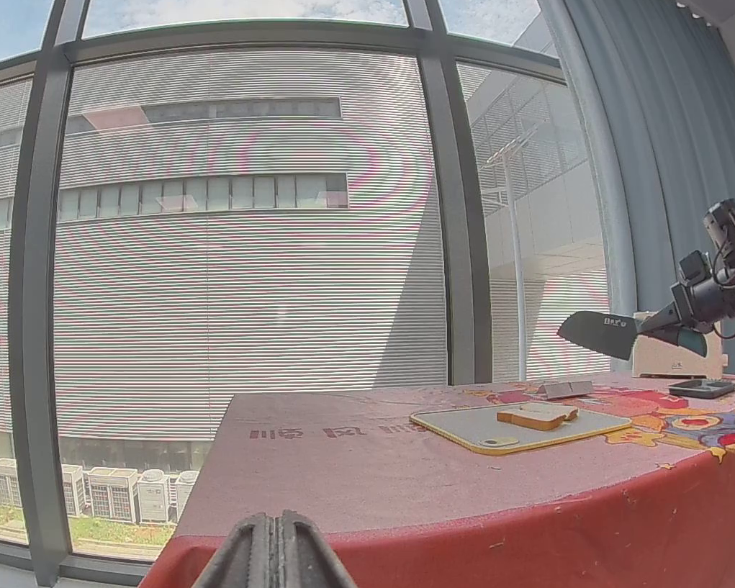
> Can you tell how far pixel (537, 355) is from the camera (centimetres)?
From the viewpoint of this photo, pixel (537, 355) is 139.0 cm away.
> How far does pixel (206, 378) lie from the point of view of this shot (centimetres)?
The distance between the lens and pixel (206, 378) is 108.8 cm.
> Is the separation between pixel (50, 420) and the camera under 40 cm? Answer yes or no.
no
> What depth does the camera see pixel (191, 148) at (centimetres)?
From where the picture was taken, pixel (191, 148) is about 114.3 cm away.
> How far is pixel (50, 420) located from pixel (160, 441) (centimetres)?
In the real scene, pixel (50, 420) and pixel (160, 441) are separated by 39.5 cm, point to point.
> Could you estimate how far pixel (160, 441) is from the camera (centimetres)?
The estimated depth of pixel (160, 441) from the camera is 102.7 cm.
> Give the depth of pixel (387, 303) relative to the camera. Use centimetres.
The distance from the camera to pixel (387, 303) is 127.1 cm.
